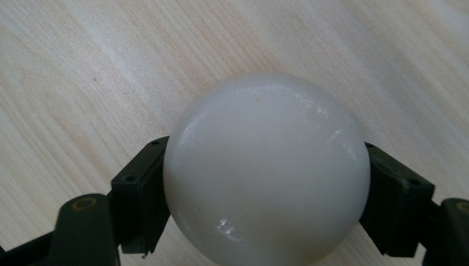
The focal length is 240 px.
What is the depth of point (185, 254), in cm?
11.6
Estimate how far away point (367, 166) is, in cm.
7.4
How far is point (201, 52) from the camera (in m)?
0.105
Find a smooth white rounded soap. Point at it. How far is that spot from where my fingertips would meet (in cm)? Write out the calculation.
Where the fingertips would meet: pixel (253, 146), depth ≈ 11.2 cm
Smooth white rounded soap: pixel (266, 174), depth ≈ 6.9 cm
Forward = object depth − fingertip depth = 6.9 − 11.2 = -4.3 cm
Right of the fingertips ≈ 0.0 cm
Down from the fingertips ≈ 0.5 cm
Total distance = √(forward² + right² + down²) = √((-4.3)² + 0.0² + 0.5²) = 4.3 cm
